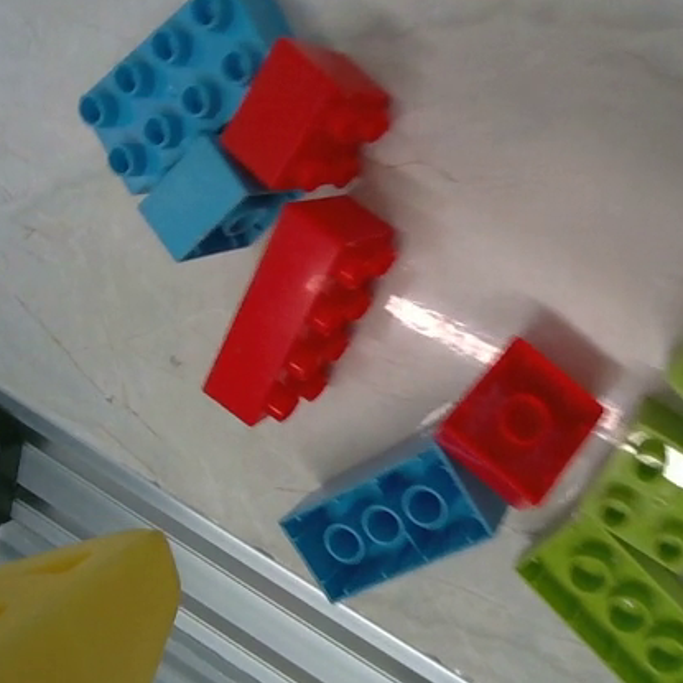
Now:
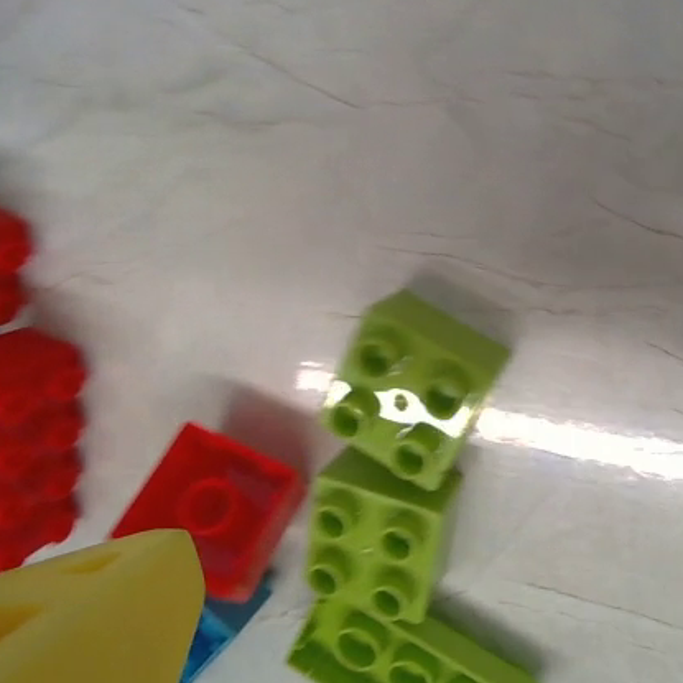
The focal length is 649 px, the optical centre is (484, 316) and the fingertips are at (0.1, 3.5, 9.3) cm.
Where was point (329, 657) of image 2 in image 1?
[549, 575]
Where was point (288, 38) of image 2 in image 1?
out of view
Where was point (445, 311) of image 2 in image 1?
out of view
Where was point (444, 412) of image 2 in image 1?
out of view
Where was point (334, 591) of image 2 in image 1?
[616, 527]
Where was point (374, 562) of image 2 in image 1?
[663, 511]
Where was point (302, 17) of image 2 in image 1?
out of view
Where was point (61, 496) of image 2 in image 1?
[330, 362]
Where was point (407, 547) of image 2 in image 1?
out of view
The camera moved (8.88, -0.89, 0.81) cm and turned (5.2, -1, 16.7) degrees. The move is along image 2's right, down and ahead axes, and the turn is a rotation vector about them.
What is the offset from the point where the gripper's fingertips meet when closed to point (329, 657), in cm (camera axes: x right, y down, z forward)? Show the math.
Same point in image 1: (549, 575)
Lens distortion: small
Corrected for the turn = (549, 575) rotated by (-5.2, 1, -16.7) degrees = (647, 613)
Parallax in x = 647 - 329 = 318 px
Pixels from centre = 647 - 484 = 163 px
Depth = (focal length * move right - pixels from centre * move ahead) / parallax = (649 * 8.88 - 163 * 0.81) / 318 = (5763.12 - 132.03) / 318 = 5631.09 / 318 = 17.7 cm
Right of the camera = (x - centre x) * depth / focal length = (329 - 484) * 17.7 / 649 = -4.2 cm
Down from the camera = (y - centre y) * depth / focal length = (657 - 316) * 17.7 / 649 = 9.3 cm
Offset = (right, down, depth) - fingertips = (-4.2, 9.3, 17.7) - (0.1, 3.5, 9.3) = (-4.3, 5.8, 8.4) cm
Between the fingers? no
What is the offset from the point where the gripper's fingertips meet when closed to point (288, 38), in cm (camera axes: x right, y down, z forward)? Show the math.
Same point in image 1: out of view, so can't triangulate
Depth ≈ 14.6 cm
Right of the camera = (x - centre x) * depth / focal length = (288 - 484) * 14.6 / 649 = -4.4 cm
Down from the camera = (y - centre y) * depth / focal length = (38 - 316) * 14.6 / 649 = -6.3 cm
Offset = (right, down, depth) - fingertips = (-4.4, -6.3, 14.6) - (0.1, 3.5, 9.3) = (-4.5, -9.8, 5.3) cm
Between the fingers? no
